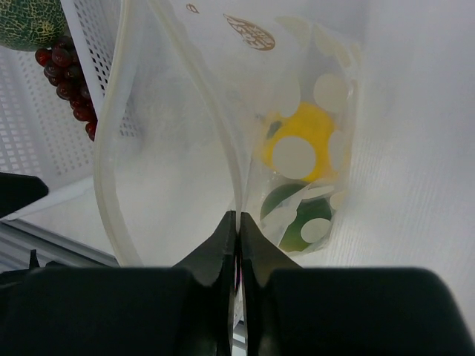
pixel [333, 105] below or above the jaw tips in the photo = above
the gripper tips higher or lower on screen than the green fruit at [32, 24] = lower
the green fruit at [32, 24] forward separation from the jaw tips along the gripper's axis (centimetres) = 28.2
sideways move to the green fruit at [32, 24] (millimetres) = left: 244
